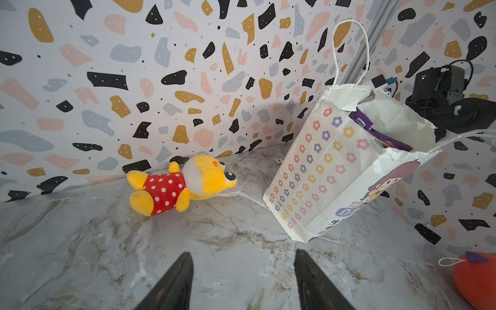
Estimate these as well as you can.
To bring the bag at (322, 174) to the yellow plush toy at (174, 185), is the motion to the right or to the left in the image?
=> left
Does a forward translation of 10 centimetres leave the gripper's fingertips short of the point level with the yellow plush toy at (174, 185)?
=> Yep
